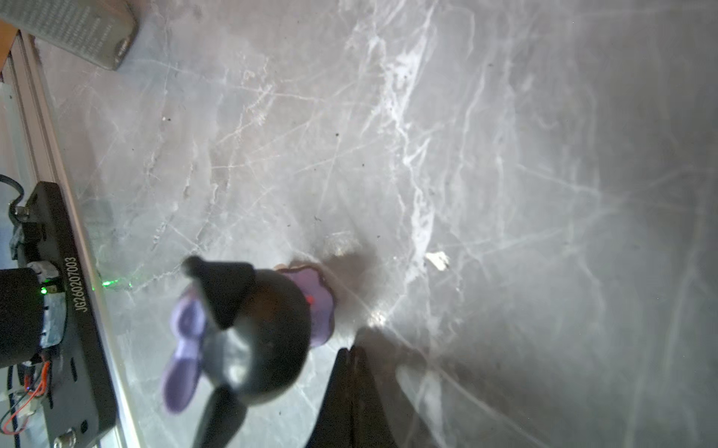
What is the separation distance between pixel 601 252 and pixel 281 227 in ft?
0.372

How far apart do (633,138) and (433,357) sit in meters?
0.085

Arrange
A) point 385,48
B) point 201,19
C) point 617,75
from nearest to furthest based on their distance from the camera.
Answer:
point 617,75 < point 385,48 < point 201,19

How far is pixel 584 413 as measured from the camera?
7.1 centimetres

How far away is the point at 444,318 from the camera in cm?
8.7

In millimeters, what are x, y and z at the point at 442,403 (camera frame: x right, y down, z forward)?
(31, 59, 85)

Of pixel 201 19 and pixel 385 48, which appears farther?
pixel 201 19

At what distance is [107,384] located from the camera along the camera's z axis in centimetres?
16.6

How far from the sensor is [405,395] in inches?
3.56

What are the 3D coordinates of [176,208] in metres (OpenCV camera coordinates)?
(-0.104, -0.005, 0.151)

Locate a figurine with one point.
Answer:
(264, 329)

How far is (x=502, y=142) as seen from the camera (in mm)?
83

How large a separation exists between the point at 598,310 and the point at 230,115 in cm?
16.8

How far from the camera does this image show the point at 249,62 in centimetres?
13.4

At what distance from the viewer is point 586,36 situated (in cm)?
7.6

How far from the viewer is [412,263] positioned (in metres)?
0.093

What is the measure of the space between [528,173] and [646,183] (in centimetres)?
2.7
